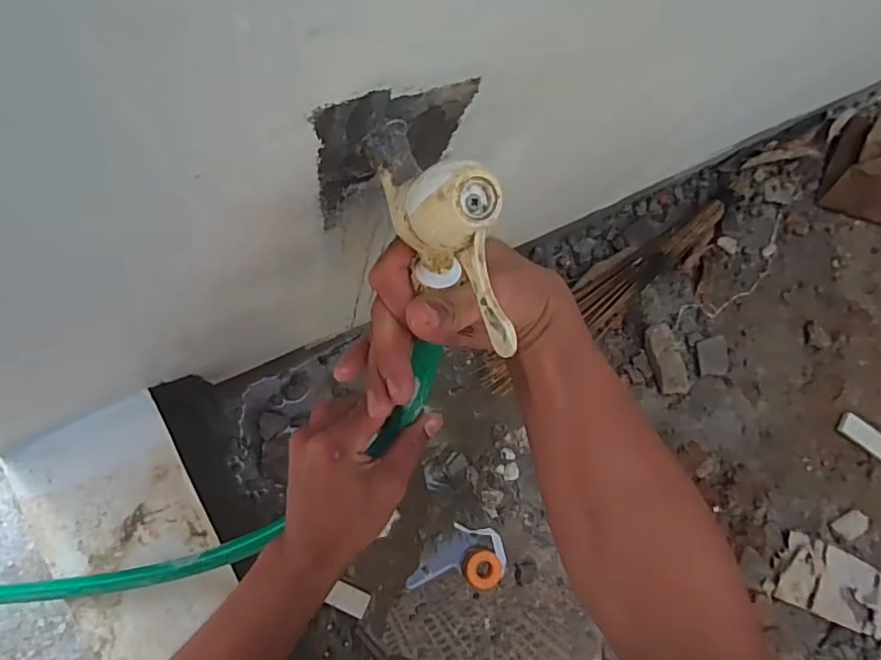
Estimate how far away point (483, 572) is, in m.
0.805
